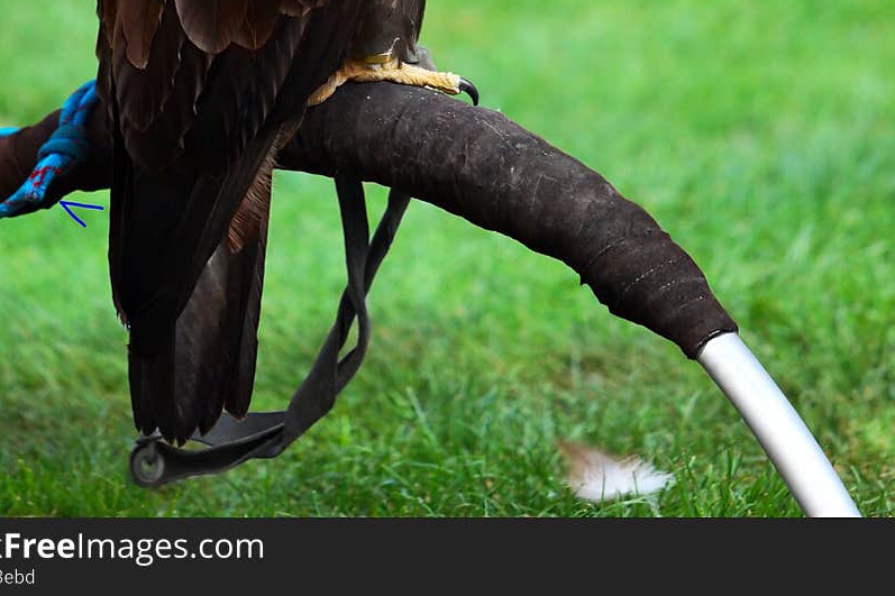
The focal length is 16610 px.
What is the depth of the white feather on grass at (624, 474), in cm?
1102.7
